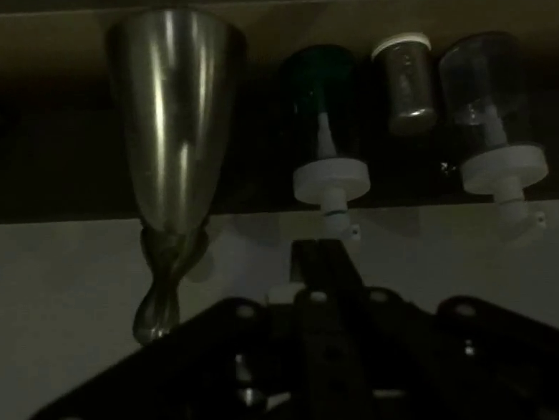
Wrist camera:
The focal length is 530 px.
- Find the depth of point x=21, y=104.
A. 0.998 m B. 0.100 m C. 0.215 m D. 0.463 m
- D
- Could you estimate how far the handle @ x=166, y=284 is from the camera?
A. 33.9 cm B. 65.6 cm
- A
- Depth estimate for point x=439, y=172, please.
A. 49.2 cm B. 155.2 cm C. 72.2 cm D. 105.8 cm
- A
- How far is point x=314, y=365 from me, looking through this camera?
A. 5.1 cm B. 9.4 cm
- B
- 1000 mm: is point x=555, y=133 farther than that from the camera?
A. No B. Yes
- A
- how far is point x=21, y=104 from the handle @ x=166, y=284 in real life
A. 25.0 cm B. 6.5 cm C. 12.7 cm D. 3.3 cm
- A
